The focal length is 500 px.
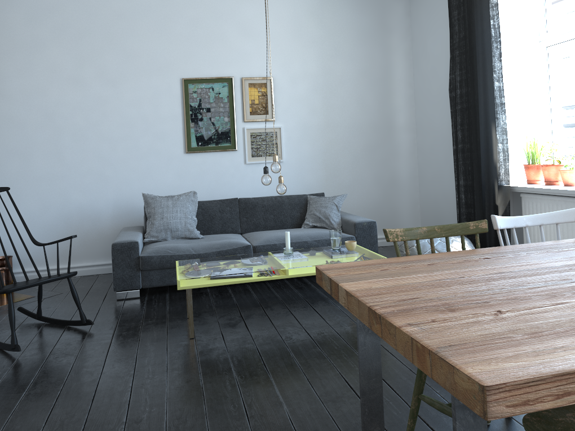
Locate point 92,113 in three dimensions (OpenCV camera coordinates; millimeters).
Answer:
(-2034, -1059, 5080)

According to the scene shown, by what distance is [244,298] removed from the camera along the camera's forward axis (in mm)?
4109

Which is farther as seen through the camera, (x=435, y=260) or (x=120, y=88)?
(x=120, y=88)

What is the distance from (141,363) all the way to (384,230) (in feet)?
5.68

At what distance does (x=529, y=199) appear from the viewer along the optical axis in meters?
4.22

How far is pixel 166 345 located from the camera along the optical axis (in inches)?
125

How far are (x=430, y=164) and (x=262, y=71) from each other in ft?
7.23

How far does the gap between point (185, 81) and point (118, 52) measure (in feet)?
2.45

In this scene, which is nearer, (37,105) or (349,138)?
(37,105)

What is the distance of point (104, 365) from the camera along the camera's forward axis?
116 inches

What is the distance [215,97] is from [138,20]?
3.74ft

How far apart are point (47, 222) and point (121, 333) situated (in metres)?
2.25

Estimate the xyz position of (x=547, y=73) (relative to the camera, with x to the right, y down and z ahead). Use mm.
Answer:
(2380, -1296, 4427)

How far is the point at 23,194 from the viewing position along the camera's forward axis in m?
5.02

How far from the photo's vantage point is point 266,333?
130 inches

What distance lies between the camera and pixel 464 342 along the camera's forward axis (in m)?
1.09

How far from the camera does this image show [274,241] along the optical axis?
450cm

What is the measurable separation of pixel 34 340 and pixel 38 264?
6.43 ft

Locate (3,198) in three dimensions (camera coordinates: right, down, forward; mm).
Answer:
(-2844, -171, 4980)

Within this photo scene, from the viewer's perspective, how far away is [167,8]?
5.13 m

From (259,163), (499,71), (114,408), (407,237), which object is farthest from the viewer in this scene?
(259,163)

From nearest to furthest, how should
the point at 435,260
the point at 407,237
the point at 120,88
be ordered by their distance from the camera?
the point at 435,260
the point at 407,237
the point at 120,88

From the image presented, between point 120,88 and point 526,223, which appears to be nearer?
point 526,223
